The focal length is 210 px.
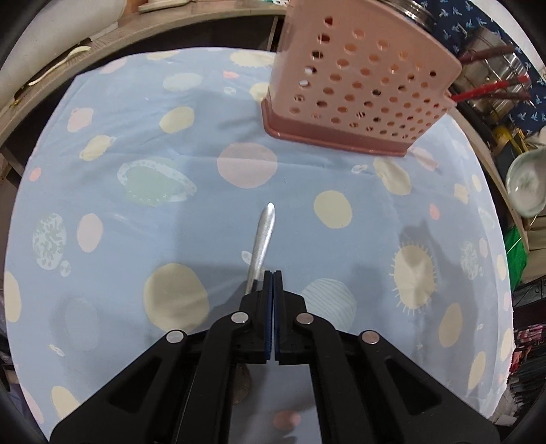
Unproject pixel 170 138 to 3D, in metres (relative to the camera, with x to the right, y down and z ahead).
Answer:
(-0.091, -0.073, 0.159)

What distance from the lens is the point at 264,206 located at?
0.156 meters

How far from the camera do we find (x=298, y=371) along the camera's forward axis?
11.5 centimetres

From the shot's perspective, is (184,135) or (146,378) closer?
(146,378)

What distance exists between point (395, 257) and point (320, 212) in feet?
0.263

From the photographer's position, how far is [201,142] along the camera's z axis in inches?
6.47

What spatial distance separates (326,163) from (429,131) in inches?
9.76

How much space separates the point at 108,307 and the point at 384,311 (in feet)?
0.680

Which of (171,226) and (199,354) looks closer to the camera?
(199,354)

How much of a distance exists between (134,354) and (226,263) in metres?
0.095

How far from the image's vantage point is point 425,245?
173 millimetres

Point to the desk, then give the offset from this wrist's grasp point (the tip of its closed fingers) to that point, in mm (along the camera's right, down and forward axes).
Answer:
(136, 239), offset (-97, -22, -4)

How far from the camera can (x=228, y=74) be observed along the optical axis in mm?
205

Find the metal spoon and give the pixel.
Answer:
[262, 239]

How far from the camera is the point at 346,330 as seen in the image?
13.2cm

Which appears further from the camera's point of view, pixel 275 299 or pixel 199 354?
pixel 275 299

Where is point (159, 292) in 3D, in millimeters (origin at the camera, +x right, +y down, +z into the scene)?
(-75, 47, 118)

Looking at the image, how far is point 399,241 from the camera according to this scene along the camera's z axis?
0.168 meters

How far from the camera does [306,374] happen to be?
0.115 meters
